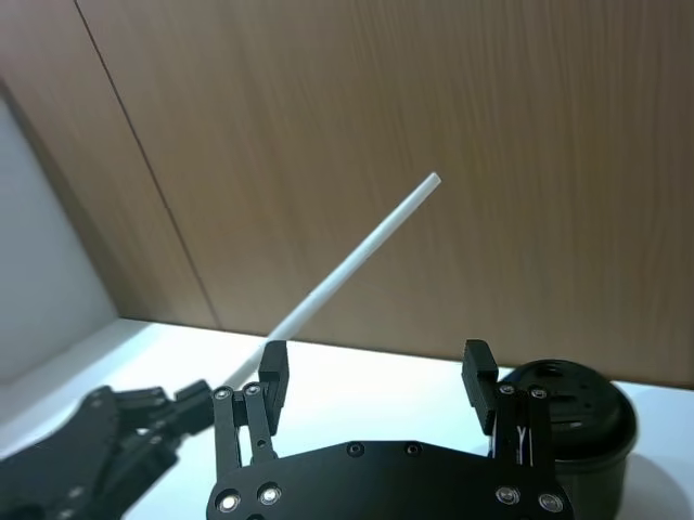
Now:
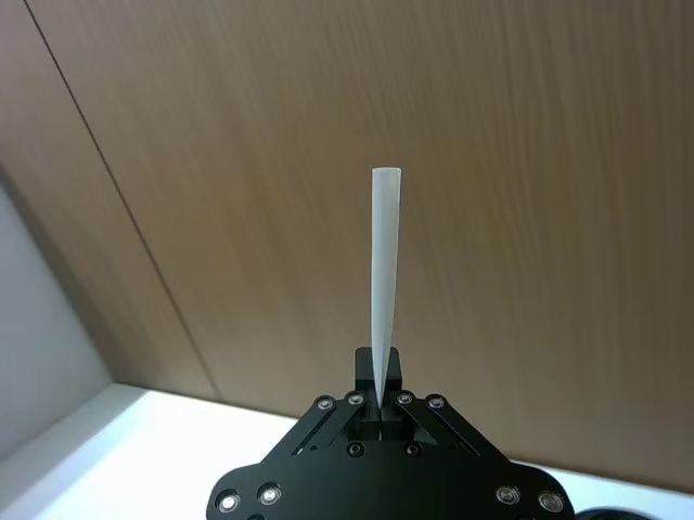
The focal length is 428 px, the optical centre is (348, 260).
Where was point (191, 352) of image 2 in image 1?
[194, 282]
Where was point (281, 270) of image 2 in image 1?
[281, 194]
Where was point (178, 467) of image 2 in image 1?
[180, 382]
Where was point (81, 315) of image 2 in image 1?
[91, 251]
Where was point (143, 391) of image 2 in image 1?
[147, 324]
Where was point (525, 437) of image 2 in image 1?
[494, 347]
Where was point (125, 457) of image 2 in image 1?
[131, 375]
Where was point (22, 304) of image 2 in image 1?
[36, 236]
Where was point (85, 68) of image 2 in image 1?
out of view
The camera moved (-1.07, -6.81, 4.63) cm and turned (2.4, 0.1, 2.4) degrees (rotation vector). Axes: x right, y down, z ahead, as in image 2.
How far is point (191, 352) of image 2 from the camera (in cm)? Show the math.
Match in image 1: (194, 282)
Lens distortion: small
With the camera's turn undone = (194, 282) rotated by (-2.4, -0.1, -2.4) degrees = (194, 307)
Disparity in y = 307 - 352 = -45 px
Pixels from centre = 307 - 260 = 47 px
Depth = (focal length * move down - pixels from centre * move ahead) / disparity = (428 * (-6.81) - 47 * 4.63) / (-45) = (-2914.68 - 217.61) / (-45) = -3132.29 / (-45) = 69.6 cm
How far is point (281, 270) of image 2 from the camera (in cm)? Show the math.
Match in image 1: (281, 194)
Lens distortion: small
With the camera's turn undone = (281, 194) rotated by (-2.4, -0.1, -2.4) degrees = (278, 215)
Disparity in y = 215 - 270 = -55 px
Pixels from centre = 215 - 260 = -45 px
Depth = (focal length * move down - pixels from centre * move ahead) / disparity = (428 * (-6.81) - (-45) * 4.63) / (-55) = (-2914.68 - (-208.35)) / (-55) = -2706.33 / (-55) = 49.2 cm
